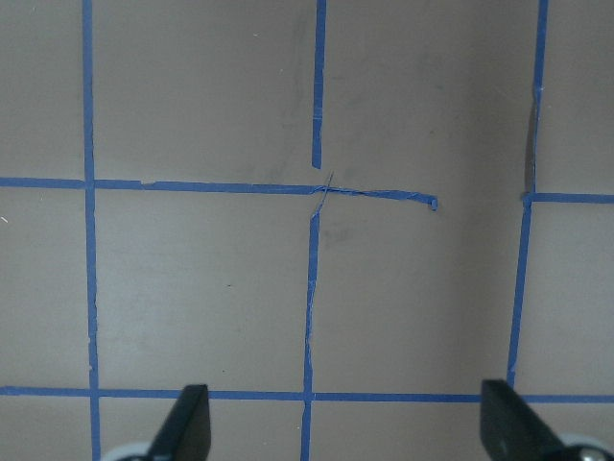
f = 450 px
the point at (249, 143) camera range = 48.0 cm
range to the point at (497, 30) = 47.2 cm
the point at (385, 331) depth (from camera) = 51.0 cm
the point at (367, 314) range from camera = 50.7 cm
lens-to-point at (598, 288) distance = 51.1 cm
